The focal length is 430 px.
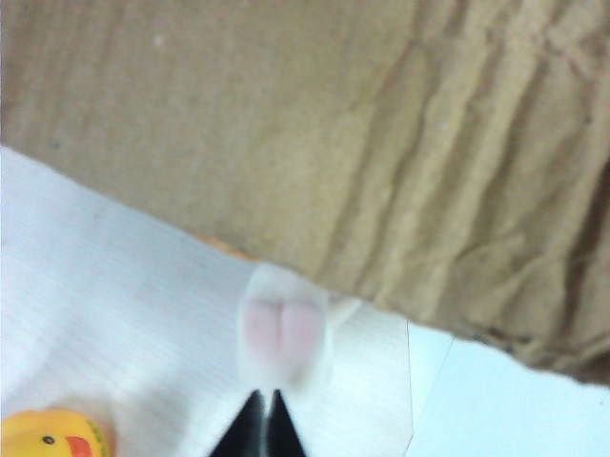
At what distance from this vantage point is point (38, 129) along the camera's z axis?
2.89 inches

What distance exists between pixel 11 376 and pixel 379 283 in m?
0.168

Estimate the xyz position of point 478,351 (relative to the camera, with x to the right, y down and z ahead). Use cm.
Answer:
(6.6, 4.9, 17.2)

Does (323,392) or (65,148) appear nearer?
(65,148)

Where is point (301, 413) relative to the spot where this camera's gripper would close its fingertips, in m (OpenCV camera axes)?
(0.006, 0.033, 0.068)

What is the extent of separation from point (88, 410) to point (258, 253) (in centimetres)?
13.6

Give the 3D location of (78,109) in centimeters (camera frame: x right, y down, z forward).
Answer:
(-3.8, -1.9, 7.1)

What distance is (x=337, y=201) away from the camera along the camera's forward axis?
66mm

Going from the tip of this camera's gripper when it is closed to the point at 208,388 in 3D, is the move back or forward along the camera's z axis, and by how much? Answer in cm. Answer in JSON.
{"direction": "forward", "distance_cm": 6.9}

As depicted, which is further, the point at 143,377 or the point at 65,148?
the point at 143,377

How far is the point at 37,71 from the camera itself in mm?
72

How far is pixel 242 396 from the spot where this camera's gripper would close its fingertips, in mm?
76

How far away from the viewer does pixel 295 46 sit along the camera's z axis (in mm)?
64

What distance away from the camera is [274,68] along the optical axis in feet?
0.212

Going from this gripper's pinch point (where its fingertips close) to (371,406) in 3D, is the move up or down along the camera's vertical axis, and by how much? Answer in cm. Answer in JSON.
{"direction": "down", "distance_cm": 3.1}

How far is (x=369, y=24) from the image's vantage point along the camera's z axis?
0.208 feet

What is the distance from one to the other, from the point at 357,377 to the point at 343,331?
0.018 m

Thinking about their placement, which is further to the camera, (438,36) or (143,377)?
(143,377)

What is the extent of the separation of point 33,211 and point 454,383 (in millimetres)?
187

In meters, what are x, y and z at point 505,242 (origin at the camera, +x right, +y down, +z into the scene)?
(0.026, 0.002, 0.058)

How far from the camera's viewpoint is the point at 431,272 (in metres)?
0.061

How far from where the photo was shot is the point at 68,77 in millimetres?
71

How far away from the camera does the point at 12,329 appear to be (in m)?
0.170

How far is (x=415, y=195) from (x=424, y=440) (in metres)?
0.132

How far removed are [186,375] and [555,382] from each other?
0.142 metres
